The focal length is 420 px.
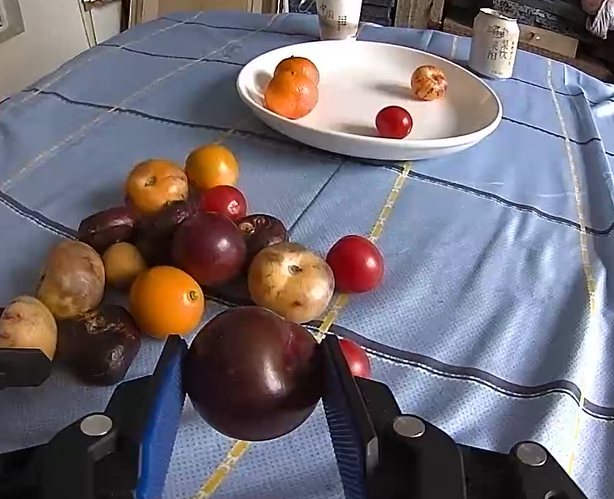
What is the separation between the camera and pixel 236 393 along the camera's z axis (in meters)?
0.101

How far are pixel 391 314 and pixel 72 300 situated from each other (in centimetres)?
17.0

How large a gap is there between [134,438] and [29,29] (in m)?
1.591

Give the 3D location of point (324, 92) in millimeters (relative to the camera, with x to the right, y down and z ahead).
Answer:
(21, -163, 421)

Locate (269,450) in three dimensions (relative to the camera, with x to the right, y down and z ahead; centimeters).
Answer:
(-1.4, 8.7, 16.8)

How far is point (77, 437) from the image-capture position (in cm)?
6.8

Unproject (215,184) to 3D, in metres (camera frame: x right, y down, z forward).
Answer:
(-0.061, -0.044, 0.276)

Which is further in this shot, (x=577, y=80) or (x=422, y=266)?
(x=577, y=80)

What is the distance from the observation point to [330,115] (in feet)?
1.254

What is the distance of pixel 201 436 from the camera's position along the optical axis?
16.8 centimetres

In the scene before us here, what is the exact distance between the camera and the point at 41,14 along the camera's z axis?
1105 millimetres

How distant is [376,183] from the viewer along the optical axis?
0.314 m

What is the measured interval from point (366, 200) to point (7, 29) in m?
1.498

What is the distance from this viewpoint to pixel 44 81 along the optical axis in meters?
0.471

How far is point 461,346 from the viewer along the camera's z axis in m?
0.215

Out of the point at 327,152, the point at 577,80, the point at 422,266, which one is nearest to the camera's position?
the point at 422,266

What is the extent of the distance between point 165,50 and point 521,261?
1.794ft

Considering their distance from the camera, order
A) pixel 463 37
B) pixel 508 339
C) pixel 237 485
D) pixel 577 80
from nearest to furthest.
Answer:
1. pixel 237 485
2. pixel 508 339
3. pixel 577 80
4. pixel 463 37

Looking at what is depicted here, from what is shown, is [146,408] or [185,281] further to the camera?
[185,281]

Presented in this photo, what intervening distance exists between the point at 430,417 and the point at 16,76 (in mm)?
1556

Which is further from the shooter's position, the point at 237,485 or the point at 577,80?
the point at 577,80

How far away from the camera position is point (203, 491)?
0.486 ft

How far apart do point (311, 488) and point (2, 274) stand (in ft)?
0.785
